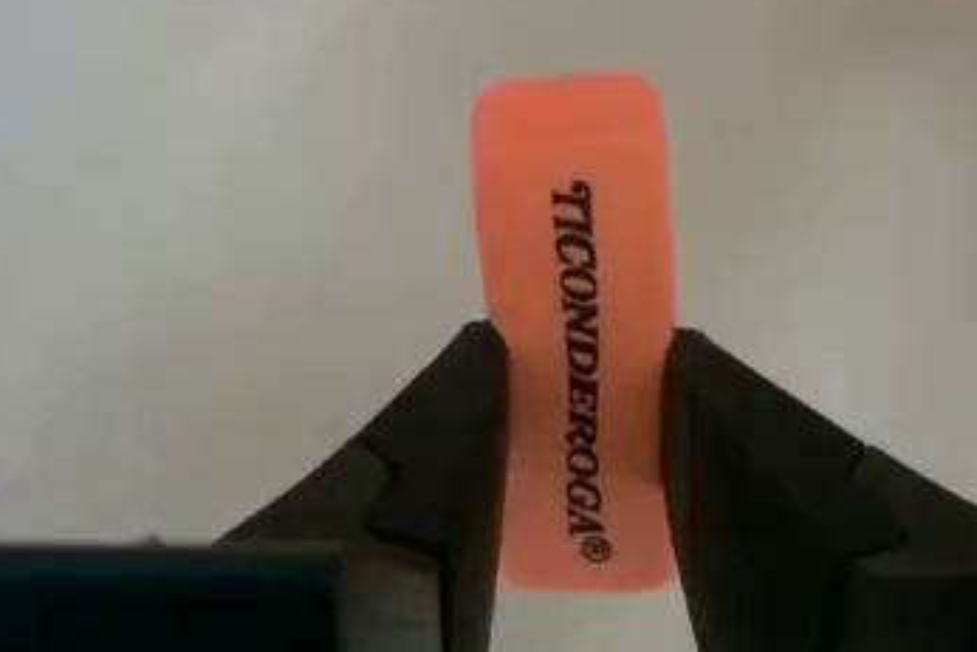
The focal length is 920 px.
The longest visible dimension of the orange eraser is 59 mm.
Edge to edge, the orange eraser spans 18 mm.
